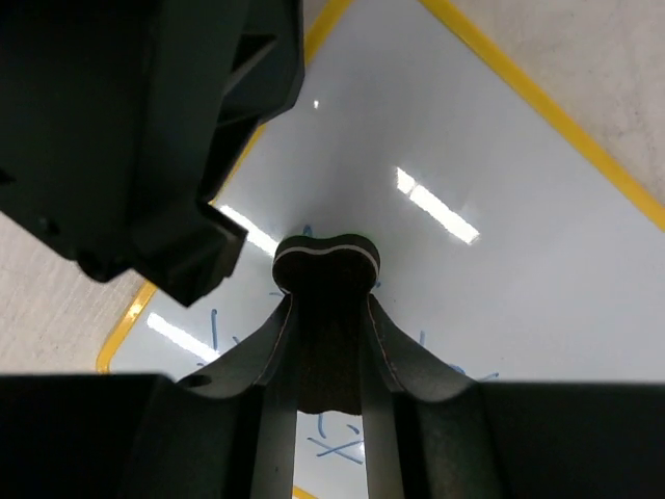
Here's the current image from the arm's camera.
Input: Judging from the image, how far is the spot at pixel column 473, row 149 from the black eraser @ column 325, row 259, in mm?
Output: Best guess: 67 millimetres.
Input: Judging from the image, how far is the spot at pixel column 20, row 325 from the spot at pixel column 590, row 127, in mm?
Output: Best guess: 241 millimetres.
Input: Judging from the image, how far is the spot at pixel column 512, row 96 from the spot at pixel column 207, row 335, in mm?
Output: Best guess: 152 millimetres.
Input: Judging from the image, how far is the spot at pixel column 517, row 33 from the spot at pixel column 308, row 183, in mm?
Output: Best guess: 85 millimetres.
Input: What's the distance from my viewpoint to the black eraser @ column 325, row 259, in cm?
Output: Looks like 14.5 centimetres.
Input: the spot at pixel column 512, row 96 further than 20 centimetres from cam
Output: no
